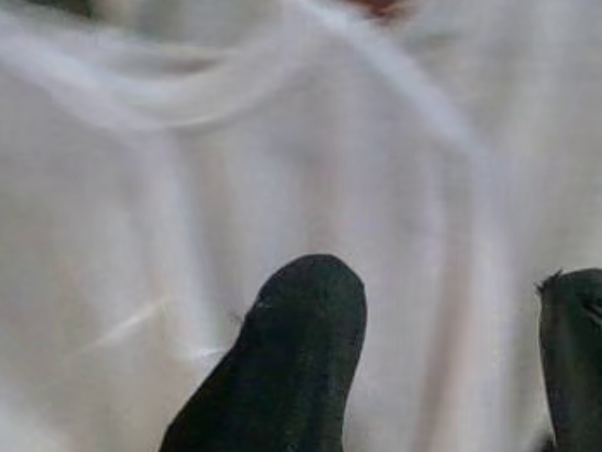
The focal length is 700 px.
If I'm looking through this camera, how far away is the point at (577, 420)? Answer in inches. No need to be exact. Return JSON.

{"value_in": 3}

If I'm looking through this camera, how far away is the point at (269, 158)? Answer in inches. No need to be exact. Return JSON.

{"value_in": 10}

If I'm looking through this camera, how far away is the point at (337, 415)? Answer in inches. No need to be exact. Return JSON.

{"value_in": 3}

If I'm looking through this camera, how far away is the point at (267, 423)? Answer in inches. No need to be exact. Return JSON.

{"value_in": 3}

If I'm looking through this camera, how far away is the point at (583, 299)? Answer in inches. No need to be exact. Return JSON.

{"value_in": 3}

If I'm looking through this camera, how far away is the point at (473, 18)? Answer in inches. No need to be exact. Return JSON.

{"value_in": 12}

